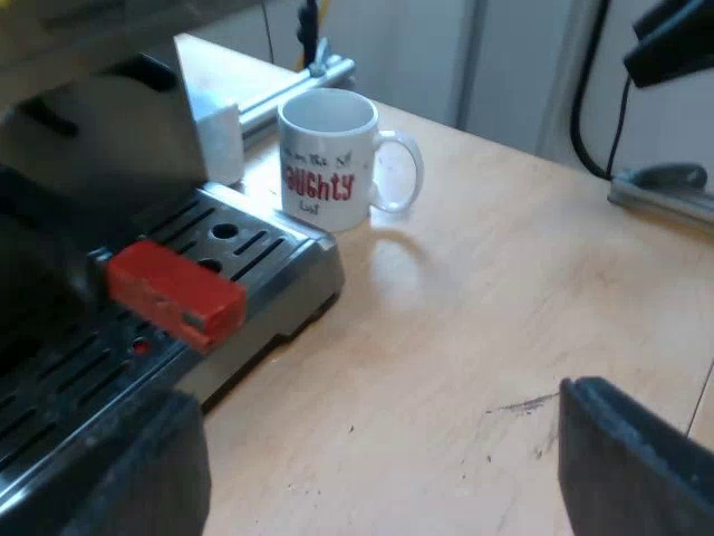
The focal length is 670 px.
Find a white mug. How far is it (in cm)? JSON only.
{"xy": [329, 160], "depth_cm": 53.2}
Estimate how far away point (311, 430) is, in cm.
41.8
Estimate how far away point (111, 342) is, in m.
0.394
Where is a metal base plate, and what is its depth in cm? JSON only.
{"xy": [664, 190], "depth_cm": 61.8}
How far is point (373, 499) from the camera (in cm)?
38.3
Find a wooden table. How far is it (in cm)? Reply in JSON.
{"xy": [502, 324], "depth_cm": 50.2}
